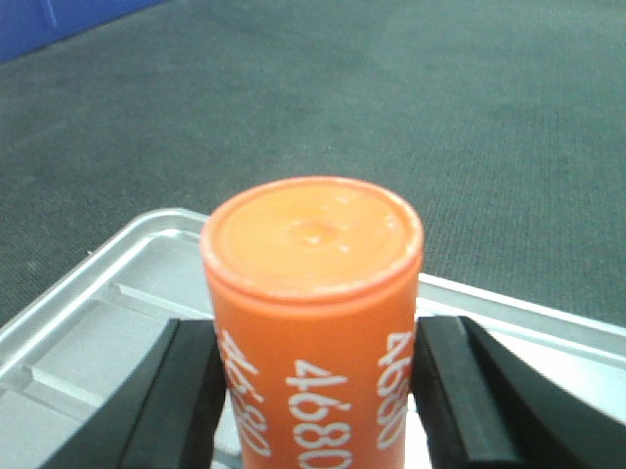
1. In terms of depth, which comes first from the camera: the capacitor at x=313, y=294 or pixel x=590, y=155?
The capacitor at x=313, y=294
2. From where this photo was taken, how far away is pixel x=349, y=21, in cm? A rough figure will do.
About 52 cm
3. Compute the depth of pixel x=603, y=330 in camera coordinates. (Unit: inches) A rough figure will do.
About 7 in
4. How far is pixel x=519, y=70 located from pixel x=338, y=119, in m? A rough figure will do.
About 0.18 m
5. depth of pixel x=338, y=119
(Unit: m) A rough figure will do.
About 0.33 m
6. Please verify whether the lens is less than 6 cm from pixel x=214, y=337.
No
